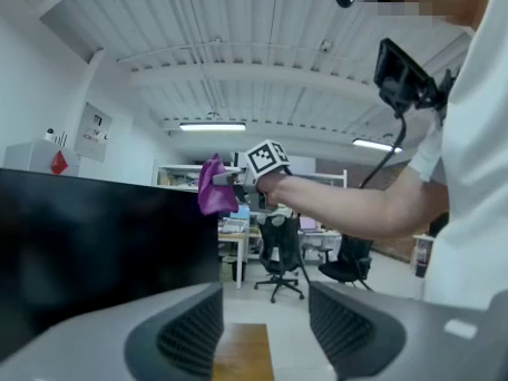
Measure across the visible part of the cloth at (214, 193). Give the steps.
True size ≈ 13.8 cm
Endpoints: (204, 163), (221, 214)
Apparent size = √((221 - 204)² + (214 - 163)²) = 54 px
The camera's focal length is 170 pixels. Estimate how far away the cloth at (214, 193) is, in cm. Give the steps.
Distance = focal length · true size / apparent size = 170 · 13.8 / 54 = 43.4 cm
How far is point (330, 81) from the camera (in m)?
1.663
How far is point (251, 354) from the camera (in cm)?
35.1
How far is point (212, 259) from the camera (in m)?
0.408
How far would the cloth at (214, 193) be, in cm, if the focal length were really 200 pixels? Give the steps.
Distance = focal length · true size / apparent size = 200 · 13.8 / 54 = 51.1 cm
